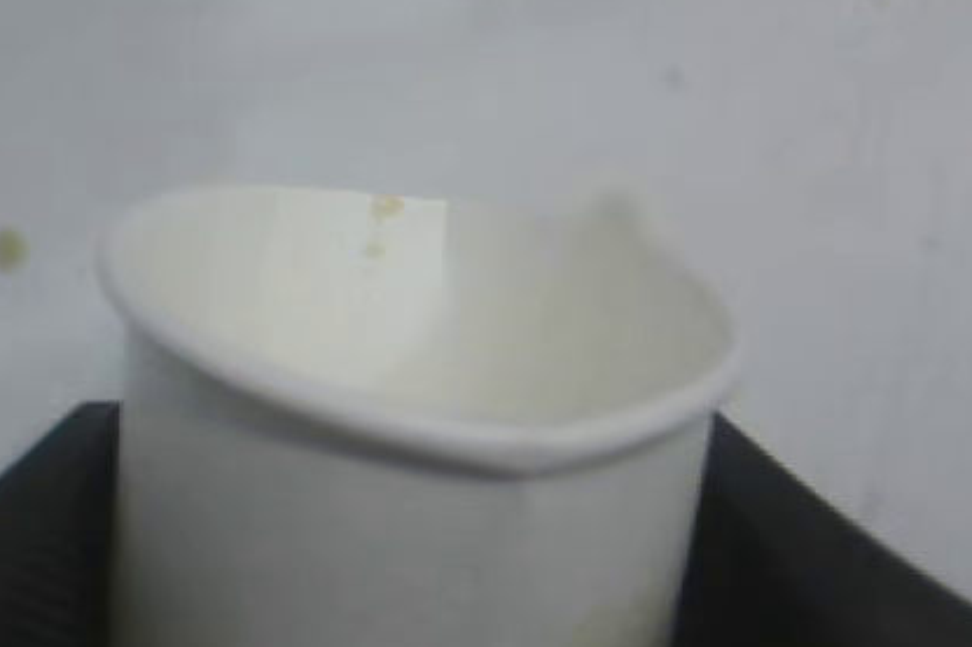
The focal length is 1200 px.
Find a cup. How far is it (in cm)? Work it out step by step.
Location: (304, 564)
Edge pixels: (120, 489), (697, 489)
Span in the image = 697 - 120 = 577 px
Real span: about 5.1 cm
Distance = focal length * real span / span in the image = 1200 * 5.1 / 577 = 10.6 cm
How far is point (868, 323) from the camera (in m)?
0.203
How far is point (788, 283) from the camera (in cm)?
20.5
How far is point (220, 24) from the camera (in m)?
0.225
